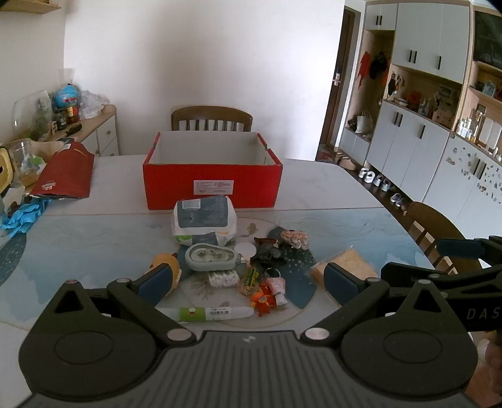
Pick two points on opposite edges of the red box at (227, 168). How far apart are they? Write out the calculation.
Real size: about 27.8 cm
Opposite edges: (143, 170), (282, 168)
Size in the image = sqrt((282 - 143)^2 + (170 - 168)^2) = 139 px
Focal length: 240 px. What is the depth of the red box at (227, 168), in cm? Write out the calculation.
Distance = focal length * real size / size in the image = 240 * 27.8 / 139 = 48.0 cm
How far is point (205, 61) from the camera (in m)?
1.079
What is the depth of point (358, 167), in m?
2.713
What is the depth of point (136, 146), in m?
1.282
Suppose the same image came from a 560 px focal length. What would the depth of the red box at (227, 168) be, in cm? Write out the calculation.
Distance = focal length * real size / size in the image = 560 * 27.8 / 139 = 112.0 cm
